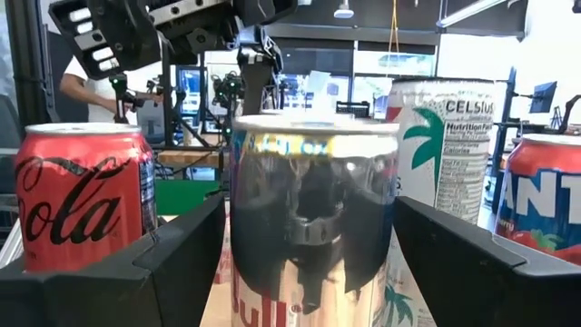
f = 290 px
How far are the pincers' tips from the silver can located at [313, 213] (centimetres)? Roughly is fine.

About 4 centimetres straight-line.

